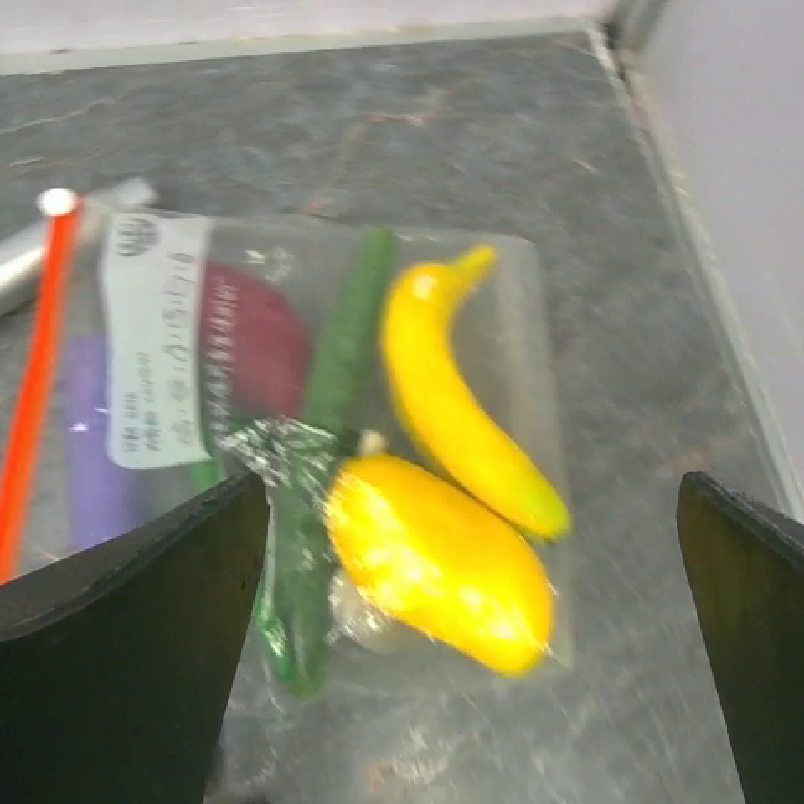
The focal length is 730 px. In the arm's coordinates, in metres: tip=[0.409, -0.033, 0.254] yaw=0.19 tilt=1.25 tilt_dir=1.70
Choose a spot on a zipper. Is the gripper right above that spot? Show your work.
Zipper: pixel (25, 411)
Going straight down, the gripper lands at: (410, 580)
Offset right in the picture ≈ -0.188 m
Offset up in the picture ≈ 0.086 m
Picture right, in the arm's axes = (cos(yaw), sin(yaw)) = (cos(0.19), sin(0.19)) = (0.982, 0.189)
Picture up, in the arm's axes = (-sin(yaw), cos(yaw)) = (-0.189, 0.982)
Move = offset right × picture right + offset up × picture up = -0.188 × (0.982, 0.189) + 0.086 × (-0.189, 0.982) = (-0.201, 0.049) m
Goal = tip + move = (0.409, -0.033) + (-0.201, 0.049) = (0.208, 0.016) m
Distance to move = √((-0.201)² + 0.049²) = 0.207 m
Lined up (within 0.02 m)? 0.207 ≥ 0.02, so no
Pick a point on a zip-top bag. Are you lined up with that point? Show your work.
Zip-top bag: pixel (310, 453)
Going straight down, the gripper lands at: (410, 580)
Offset right in the picture ≈ -0.044 m
Offset up in the picture ≈ 0.056 m
Picture right, in the arm's axes = (cos(yaw), sin(yaw)) = (cos(0.19), sin(0.19)) = (0.982, 0.189)
Picture up, in the arm's axes = (-sin(yaw), cos(yaw)) = (-0.189, 0.982)
Move = offset right × picture right + offset up × picture up = -0.044 × (0.982, 0.189) + 0.056 × (-0.189, 0.982) = (-0.054, 0.047) m
Goal = tip + move = (0.409, -0.033) + (-0.054, 0.047) = (0.355, 0.014) m
Distance to move = √((-0.054)² + 0.047²) = 0.072 m
Lined up (within 0.02 m)? 0.072 ≥ 0.02, so no
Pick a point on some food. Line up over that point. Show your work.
Food: pixel (443, 402)
Going straight down, the gripper lands at: (410, 580)
Offset right in the picture ≈ 0.014 m
Offset up in the picture ≈ 0.083 m
Picture right, in the arm's axes = (cos(yaw), sin(yaw)) = (cos(0.19), sin(0.19)) = (0.982, 0.189)
Picture up, in the arm's axes = (-sin(yaw), cos(yaw)) = (-0.189, 0.982)
Move = offset right × picture right + offset up × picture up = 0.014 × (0.982, 0.189) + 0.083 × (-0.189, 0.982) = (-0.002, 0.084) m
Goal = tip + move = (0.409, -0.033) + (-0.002, 0.084) = (0.407, 0.051) m
Distance to move = √((-0.002)² + 0.084²) = 0.084 m
Lined up already (within 0.02 m)? 0.084 ≥ 0.02, so no
